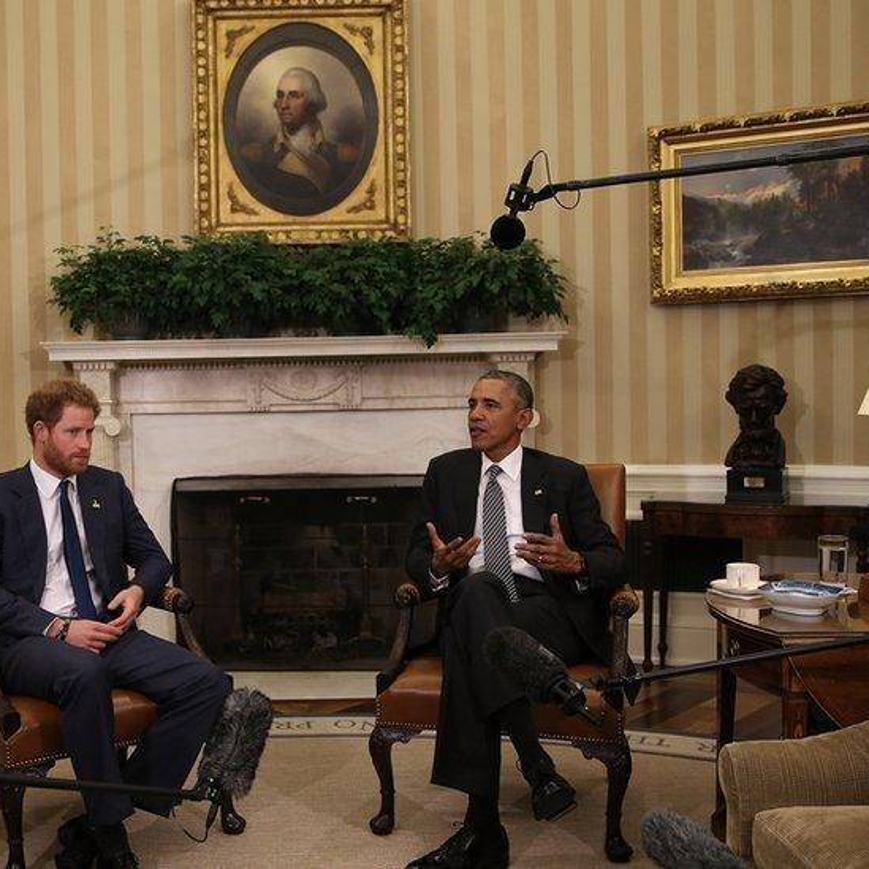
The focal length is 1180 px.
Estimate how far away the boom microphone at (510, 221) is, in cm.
297.1
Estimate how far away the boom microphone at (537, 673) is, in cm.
158.1
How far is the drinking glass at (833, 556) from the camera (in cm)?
356.8
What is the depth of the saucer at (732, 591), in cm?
340.9
